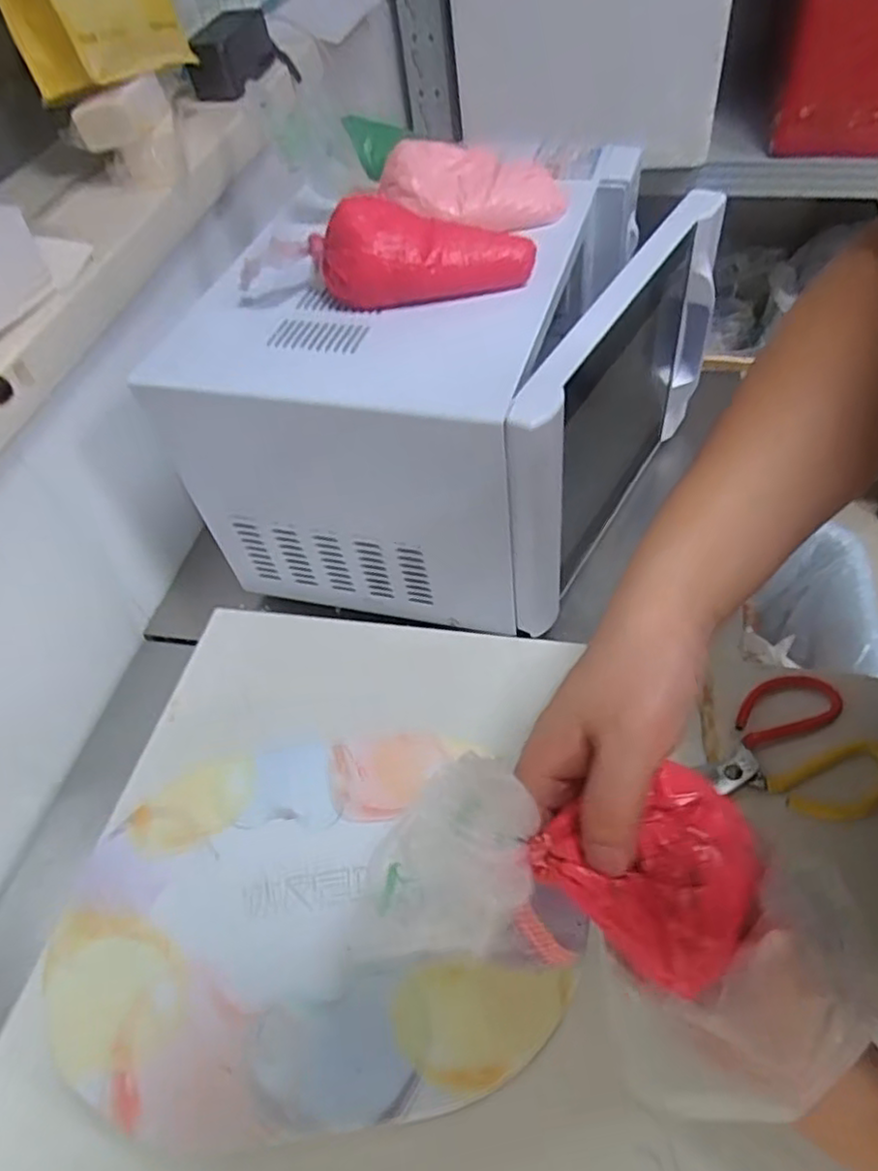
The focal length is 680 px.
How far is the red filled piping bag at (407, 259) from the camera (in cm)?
53.4
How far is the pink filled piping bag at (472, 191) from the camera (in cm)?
59.5
